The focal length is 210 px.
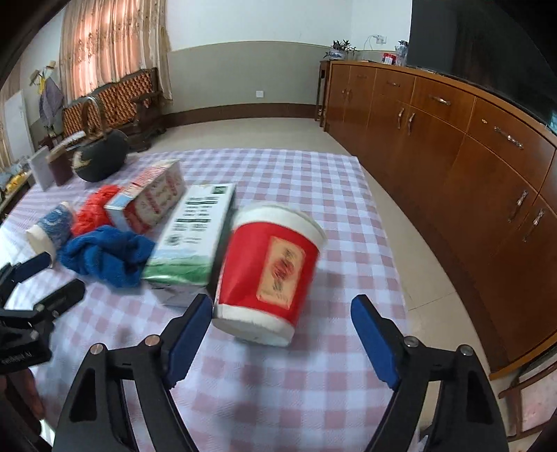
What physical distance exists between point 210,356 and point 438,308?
830mm

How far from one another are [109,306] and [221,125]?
2.312 meters

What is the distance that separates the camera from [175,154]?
376 millimetres

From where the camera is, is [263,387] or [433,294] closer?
[263,387]

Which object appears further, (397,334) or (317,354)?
(317,354)

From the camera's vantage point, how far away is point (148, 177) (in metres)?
0.212

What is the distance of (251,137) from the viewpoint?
169.2cm

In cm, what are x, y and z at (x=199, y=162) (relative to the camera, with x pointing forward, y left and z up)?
(34.2, 14.4, 13.6)

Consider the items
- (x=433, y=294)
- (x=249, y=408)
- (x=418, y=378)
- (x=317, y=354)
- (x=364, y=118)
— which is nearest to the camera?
(x=418, y=378)

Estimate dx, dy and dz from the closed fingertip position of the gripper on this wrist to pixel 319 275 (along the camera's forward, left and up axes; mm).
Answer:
(53, -33, 5)

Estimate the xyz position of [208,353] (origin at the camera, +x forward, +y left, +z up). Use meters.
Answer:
(0.131, 0.052, -0.081)

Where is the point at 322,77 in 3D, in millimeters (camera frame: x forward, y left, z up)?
(1782, -449, 1744)

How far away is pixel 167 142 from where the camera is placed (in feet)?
5.643

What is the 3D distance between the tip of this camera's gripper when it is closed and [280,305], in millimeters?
15

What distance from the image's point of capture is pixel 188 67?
1592 millimetres

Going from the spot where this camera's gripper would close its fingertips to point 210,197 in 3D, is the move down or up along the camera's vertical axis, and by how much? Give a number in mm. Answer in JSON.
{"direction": "up", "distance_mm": 78}

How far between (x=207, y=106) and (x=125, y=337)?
2.557 metres

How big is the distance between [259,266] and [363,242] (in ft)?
0.450

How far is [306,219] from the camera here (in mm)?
140

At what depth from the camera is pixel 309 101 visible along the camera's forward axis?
211.1cm

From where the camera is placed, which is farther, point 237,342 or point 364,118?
point 364,118

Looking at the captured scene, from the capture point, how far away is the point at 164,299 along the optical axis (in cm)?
14.8

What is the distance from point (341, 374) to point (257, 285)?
0.087 m

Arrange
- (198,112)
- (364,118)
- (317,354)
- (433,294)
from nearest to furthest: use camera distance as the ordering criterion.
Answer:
(317,354) < (433,294) < (364,118) < (198,112)

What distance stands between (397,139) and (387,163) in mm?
176

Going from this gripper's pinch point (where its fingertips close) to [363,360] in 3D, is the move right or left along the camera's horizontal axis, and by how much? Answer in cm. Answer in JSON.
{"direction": "right", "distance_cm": 5.9}

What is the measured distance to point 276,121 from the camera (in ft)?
6.929
